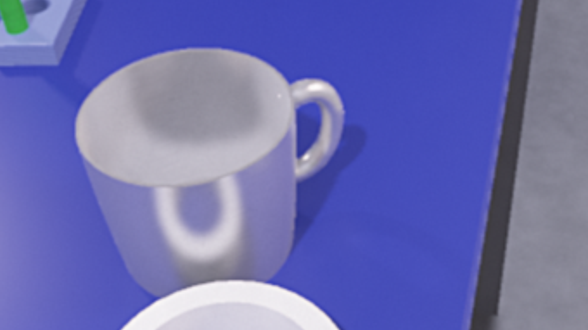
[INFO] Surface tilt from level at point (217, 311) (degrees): 89 degrees
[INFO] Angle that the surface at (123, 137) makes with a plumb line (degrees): 4 degrees
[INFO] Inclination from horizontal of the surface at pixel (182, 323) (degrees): 89 degrees
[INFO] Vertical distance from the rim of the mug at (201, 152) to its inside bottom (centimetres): 7.2 cm
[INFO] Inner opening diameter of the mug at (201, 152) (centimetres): 8.7 cm
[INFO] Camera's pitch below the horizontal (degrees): 42 degrees
